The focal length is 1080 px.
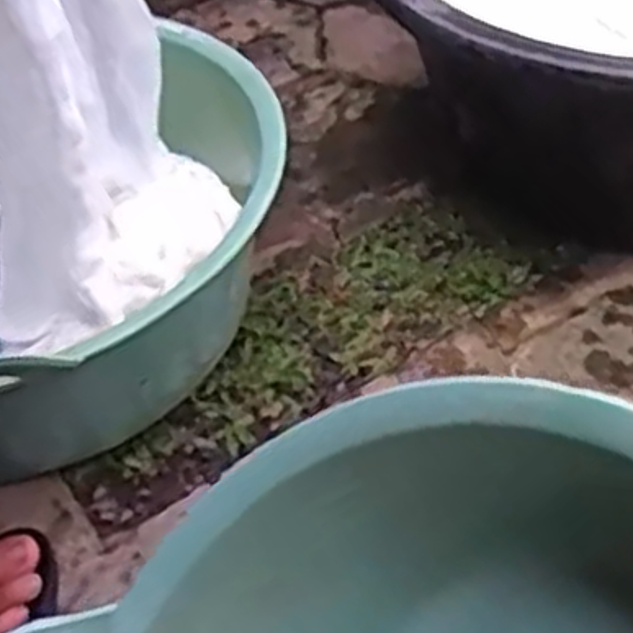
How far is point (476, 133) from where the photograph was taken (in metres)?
0.894

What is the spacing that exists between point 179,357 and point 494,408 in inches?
13.91

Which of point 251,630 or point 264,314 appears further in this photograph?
point 264,314

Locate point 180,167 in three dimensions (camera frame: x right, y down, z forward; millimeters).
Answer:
(-112, -124, 903)

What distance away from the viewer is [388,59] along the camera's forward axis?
1.032m

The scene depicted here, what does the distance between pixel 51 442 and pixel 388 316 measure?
0.266 meters

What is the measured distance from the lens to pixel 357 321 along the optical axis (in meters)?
0.827

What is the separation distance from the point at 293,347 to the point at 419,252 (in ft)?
0.443

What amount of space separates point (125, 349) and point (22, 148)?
224 mm

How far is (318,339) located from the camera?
823 mm

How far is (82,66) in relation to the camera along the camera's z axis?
717mm

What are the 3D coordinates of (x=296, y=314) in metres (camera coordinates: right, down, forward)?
(-0.014, -0.002, 0.835)

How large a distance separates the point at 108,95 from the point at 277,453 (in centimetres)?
45.6

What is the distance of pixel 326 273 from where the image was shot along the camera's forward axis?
2.813ft

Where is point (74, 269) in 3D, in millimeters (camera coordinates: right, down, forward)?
(-164, -34, 754)

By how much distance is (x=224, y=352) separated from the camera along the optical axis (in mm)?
799

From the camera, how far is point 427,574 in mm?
515

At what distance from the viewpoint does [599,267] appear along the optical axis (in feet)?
2.732

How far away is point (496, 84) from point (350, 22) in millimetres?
272

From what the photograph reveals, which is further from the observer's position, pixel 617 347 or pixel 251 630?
pixel 617 347

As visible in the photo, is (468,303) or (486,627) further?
(468,303)
